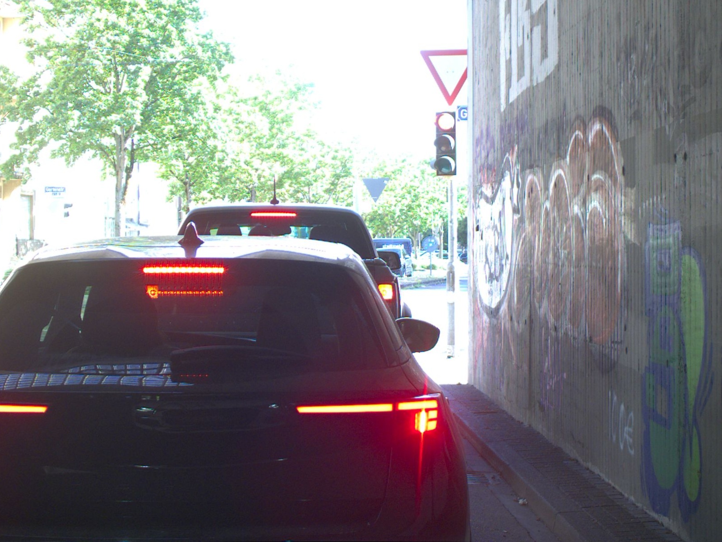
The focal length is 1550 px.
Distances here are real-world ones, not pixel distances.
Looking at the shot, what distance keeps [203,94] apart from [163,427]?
52.7 metres

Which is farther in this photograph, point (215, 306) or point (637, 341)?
point (637, 341)

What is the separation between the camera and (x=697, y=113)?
7.26 meters

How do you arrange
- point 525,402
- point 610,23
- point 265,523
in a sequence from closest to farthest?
point 265,523 < point 610,23 < point 525,402

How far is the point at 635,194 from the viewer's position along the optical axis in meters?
8.68

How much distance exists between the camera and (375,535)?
4.33m

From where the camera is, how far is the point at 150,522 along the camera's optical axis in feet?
14.1

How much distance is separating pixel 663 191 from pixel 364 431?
4061mm

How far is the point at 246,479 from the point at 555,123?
7478 millimetres

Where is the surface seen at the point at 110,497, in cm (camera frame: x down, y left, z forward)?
(62, 69, 425)

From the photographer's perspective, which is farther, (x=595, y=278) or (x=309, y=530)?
(x=595, y=278)

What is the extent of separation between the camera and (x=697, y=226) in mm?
7334

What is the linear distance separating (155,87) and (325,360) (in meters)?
50.5

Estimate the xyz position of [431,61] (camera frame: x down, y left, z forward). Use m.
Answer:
(-2.60, -0.88, 19.34)

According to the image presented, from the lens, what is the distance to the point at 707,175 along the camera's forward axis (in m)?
7.20

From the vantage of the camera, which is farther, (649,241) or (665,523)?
(649,241)

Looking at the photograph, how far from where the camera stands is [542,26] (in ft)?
39.2

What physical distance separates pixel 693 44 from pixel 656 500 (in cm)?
241

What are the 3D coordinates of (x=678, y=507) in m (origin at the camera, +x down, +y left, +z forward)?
(1.16, -1.57, 7.70)

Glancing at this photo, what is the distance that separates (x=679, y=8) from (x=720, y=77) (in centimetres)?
85

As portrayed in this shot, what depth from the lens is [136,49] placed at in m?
53.5

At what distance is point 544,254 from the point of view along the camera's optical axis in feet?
39.0

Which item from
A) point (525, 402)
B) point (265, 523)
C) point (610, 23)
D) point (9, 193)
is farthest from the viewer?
point (9, 193)
